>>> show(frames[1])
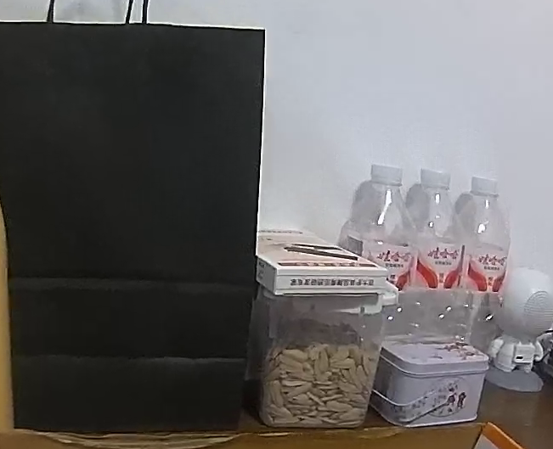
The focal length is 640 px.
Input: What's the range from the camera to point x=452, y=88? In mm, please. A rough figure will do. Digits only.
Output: 681
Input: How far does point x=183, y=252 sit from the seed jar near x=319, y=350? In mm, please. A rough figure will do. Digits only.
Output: 141
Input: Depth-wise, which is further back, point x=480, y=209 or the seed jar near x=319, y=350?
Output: point x=480, y=209
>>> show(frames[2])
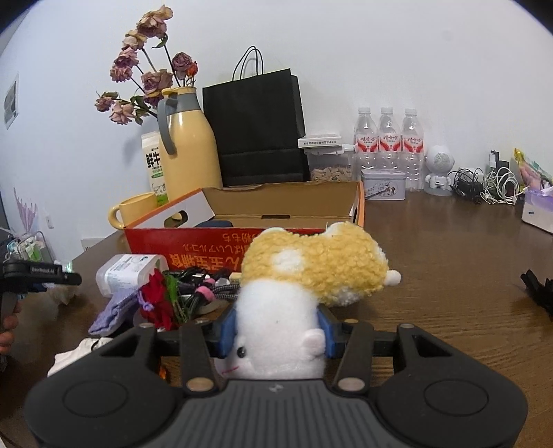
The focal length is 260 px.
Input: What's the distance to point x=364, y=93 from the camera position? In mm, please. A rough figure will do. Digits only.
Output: 570
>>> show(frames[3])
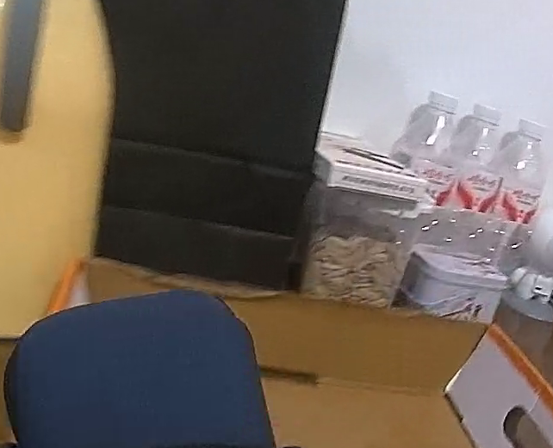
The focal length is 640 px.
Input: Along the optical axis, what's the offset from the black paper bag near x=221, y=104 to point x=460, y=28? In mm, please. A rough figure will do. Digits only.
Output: 138
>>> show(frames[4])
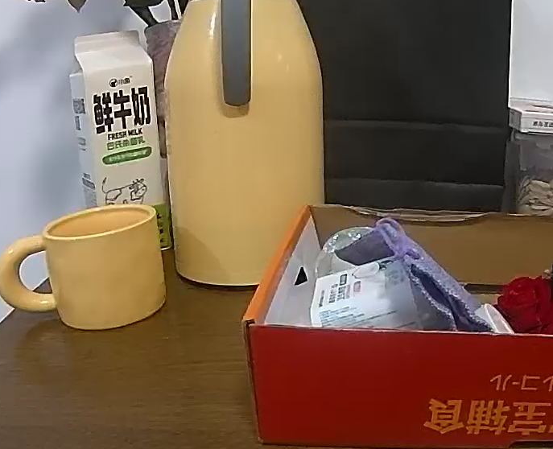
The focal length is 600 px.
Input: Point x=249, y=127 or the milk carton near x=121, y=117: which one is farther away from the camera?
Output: milk carton near x=121, y=117
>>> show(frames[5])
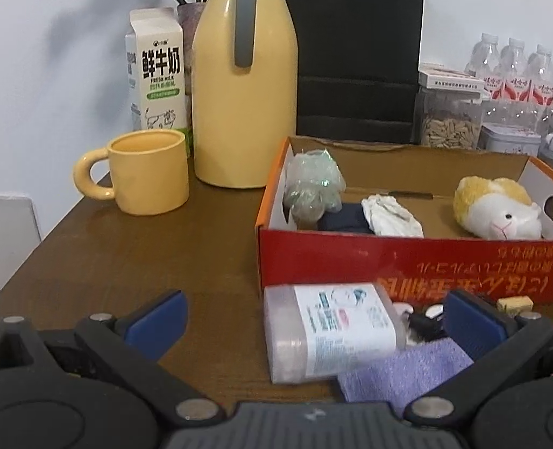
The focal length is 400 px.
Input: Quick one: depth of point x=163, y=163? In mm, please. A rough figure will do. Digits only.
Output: 430
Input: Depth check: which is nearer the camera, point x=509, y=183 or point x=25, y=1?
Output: point x=509, y=183
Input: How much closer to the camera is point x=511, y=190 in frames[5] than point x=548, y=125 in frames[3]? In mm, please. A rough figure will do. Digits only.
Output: 377
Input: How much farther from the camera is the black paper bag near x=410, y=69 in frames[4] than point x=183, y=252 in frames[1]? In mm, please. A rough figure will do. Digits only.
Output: 110
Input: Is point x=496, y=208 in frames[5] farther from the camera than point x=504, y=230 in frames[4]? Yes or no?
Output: no
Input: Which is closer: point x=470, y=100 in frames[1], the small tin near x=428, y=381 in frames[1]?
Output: small tin near x=428, y=381 in frames[1]
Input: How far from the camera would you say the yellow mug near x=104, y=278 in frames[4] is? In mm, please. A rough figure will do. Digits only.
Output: 446
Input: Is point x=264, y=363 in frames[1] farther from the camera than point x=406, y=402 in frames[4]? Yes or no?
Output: yes
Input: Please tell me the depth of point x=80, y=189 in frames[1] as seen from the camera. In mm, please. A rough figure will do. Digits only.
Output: 465
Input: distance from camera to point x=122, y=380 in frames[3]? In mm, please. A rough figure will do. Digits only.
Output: 144
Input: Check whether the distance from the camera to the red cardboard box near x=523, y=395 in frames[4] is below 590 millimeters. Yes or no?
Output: yes
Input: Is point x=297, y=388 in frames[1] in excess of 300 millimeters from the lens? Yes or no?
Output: yes
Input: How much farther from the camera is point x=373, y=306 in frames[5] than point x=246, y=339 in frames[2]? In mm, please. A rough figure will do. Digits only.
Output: 143
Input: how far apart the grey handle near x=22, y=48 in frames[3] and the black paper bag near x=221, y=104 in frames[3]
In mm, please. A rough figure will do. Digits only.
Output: 241
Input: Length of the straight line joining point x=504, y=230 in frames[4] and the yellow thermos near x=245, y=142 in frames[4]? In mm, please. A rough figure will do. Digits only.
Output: 221
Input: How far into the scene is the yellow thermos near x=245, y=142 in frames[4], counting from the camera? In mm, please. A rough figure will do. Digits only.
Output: 484
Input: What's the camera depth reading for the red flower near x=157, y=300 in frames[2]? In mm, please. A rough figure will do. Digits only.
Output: 183
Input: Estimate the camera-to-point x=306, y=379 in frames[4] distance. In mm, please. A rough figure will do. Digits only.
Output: 283
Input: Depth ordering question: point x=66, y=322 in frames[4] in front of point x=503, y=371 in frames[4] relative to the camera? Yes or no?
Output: no
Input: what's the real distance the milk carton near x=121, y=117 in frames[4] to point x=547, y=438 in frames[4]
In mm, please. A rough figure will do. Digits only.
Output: 479
